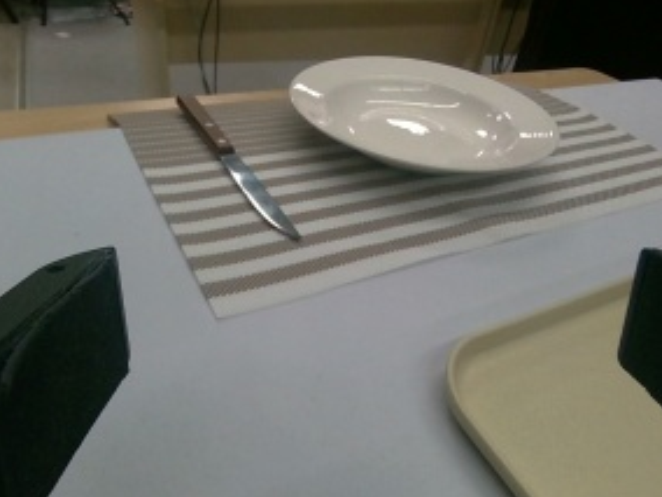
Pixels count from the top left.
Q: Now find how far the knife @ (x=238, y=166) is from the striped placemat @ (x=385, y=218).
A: About 10.9 cm.
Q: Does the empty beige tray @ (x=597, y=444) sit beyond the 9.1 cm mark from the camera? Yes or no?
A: Yes.
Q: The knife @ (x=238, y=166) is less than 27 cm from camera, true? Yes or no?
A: No.
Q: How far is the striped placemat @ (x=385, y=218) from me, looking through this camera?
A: About 33.3 cm.
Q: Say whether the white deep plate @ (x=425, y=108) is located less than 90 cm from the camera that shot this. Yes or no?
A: Yes.
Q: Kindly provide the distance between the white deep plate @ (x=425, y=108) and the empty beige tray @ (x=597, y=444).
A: About 32.0 cm.
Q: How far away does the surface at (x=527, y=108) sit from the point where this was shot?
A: About 43.3 cm.
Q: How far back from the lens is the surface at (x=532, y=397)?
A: About 22.7 cm.
